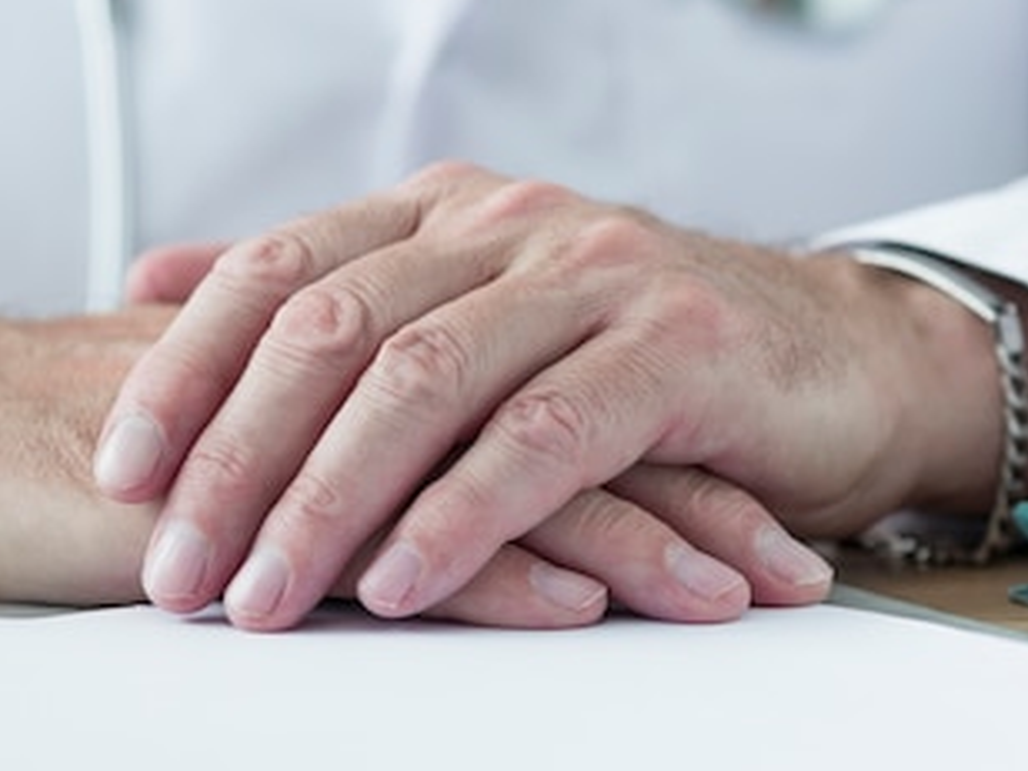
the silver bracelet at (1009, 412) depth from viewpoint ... 837 mm.
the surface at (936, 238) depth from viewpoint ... 870 mm.
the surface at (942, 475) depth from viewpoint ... 830 mm.
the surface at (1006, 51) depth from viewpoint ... 1212 mm.
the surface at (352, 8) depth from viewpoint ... 1161 mm.
